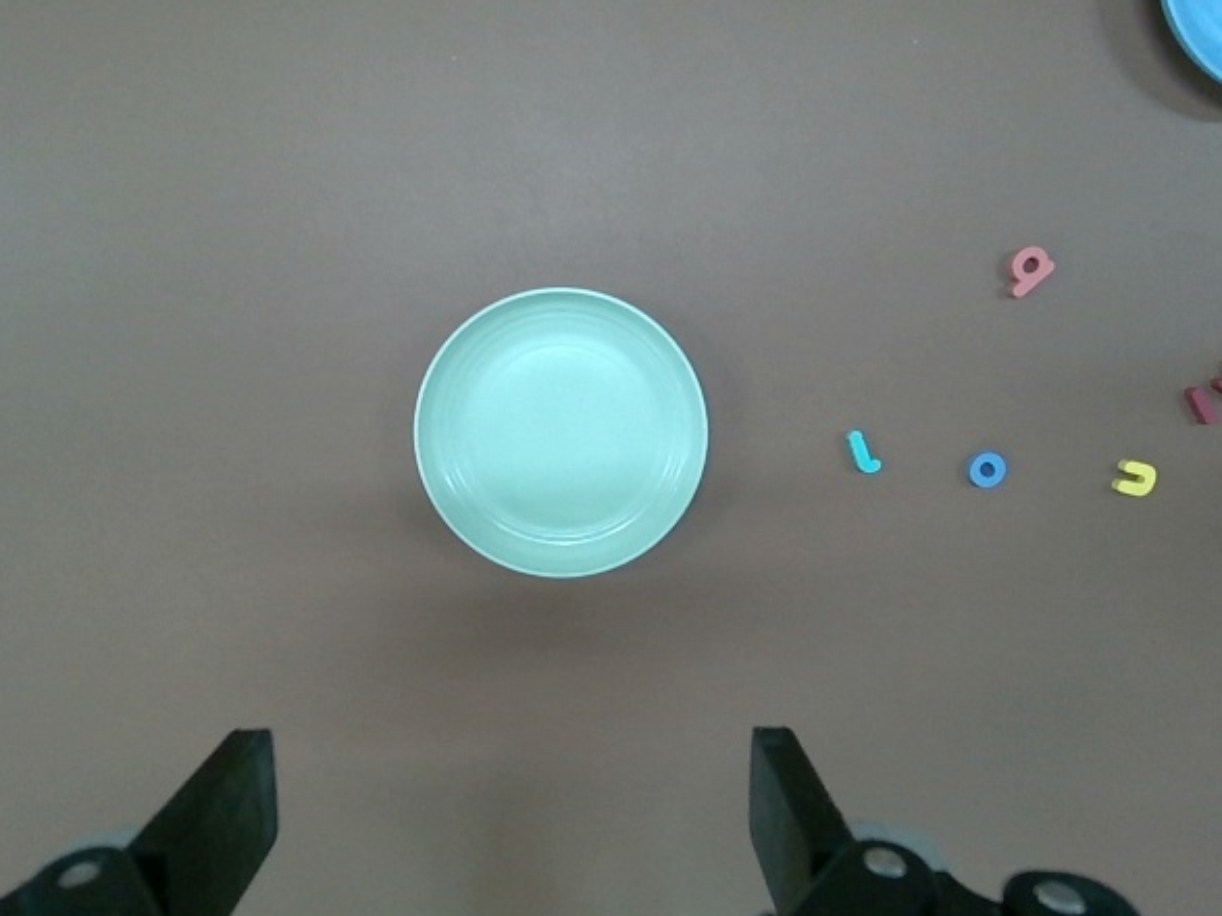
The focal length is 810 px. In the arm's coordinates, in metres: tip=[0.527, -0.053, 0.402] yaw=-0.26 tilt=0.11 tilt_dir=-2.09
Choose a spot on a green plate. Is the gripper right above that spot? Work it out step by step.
Green plate: at (563, 415)
Going straight down, the gripper lands at: (567, 416)
Gap right in the picture: about -0.003 m
Gap up in the picture: about 0.001 m
Picture right, in the arm's axes = (cos(yaw), sin(yaw)) = (cos(-0.26), sin(-0.26)) = (0.966, -0.257)
Picture up, in the arm's axes = (-sin(yaw), cos(yaw)) = (0.257, 0.966)
Move = gap right * picture right + gap up * picture up = -0.003 * (0.966, -0.257) + 0.001 * (0.257, 0.966) = (-0.003, 0.002) m
Target = tip + move = (0.527, -0.053) + (-0.003, 0.002) = (0.524, -0.051) m
Distance to move = sqrt((-0.003)^2 + 0.002^2) = 0.004 m
Lined up (within 0.02 m)? 0.004 < 0.02, so yes
